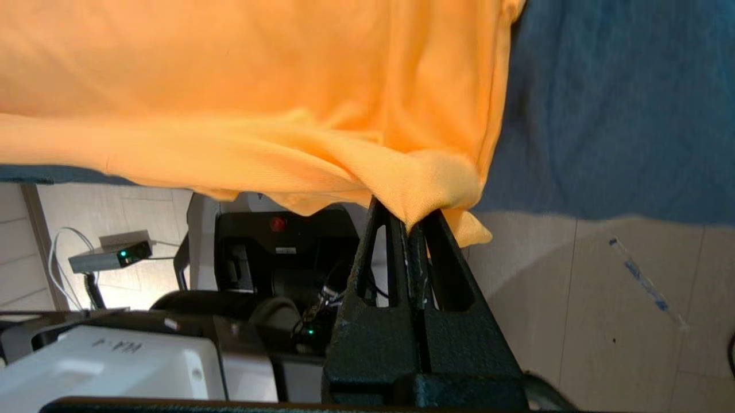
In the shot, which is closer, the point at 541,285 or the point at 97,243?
the point at 541,285

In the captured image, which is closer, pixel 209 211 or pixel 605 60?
pixel 605 60

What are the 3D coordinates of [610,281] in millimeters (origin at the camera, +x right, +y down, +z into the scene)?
(485, 153, 746)

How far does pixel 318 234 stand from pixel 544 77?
1.675 ft

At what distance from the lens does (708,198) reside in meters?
0.19

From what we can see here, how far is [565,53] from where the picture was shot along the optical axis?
0.544ft

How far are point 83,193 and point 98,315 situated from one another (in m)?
0.96

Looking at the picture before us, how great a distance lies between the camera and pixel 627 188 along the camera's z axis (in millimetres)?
197

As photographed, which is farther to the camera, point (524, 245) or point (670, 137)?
point (524, 245)

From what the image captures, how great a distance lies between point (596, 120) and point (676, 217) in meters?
0.09

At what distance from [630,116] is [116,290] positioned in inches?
60.07

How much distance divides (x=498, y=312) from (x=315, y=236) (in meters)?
0.48

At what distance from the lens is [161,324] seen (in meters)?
0.39

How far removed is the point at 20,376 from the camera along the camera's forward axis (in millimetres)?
328

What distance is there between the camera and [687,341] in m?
0.73

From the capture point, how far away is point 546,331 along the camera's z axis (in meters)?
0.82

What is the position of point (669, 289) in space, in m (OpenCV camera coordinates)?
(0.579, 0.161, 0.714)

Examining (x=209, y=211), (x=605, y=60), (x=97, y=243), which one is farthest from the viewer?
(x=97, y=243)

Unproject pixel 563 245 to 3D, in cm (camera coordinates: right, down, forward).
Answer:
(39.4, 8.1, 75.6)

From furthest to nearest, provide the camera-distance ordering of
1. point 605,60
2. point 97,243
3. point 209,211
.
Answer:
point 97,243 > point 209,211 > point 605,60

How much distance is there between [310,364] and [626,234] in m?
0.68

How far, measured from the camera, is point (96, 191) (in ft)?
3.79

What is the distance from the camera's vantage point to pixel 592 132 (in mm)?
179
